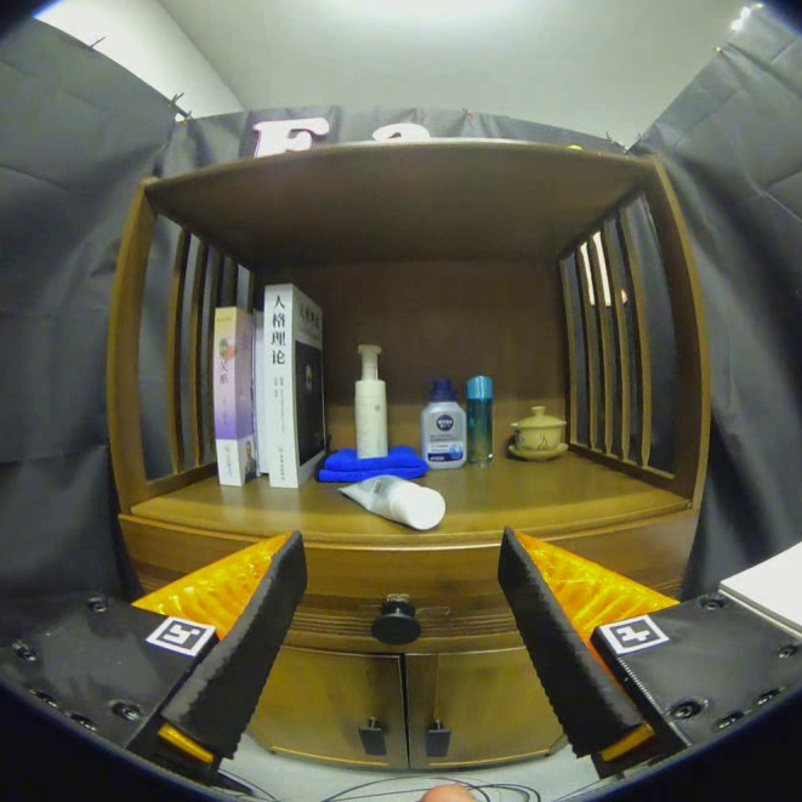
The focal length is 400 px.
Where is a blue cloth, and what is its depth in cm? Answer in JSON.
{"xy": [343, 470], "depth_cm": 46.7}
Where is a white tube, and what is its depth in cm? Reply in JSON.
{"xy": [386, 494], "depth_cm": 32.8}
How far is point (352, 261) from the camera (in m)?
0.63
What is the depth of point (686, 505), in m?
0.29
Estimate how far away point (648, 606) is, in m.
0.08
